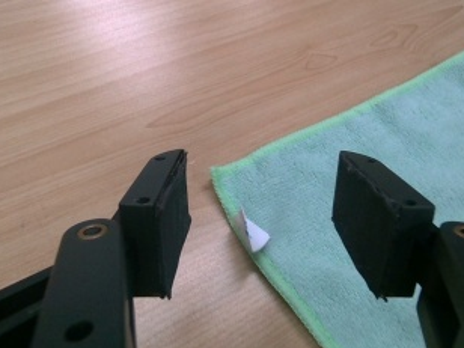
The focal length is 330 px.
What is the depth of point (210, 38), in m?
0.252
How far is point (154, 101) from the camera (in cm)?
21.3
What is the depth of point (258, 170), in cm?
19.2
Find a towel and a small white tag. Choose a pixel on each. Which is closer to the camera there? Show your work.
Towel: pixel (460, 130), depth ~ 22.7 cm
Small white tag: pixel (255, 237), depth ~ 16.8 cm
Compare the depths: 16.8 < 22.7
Answer: small white tag
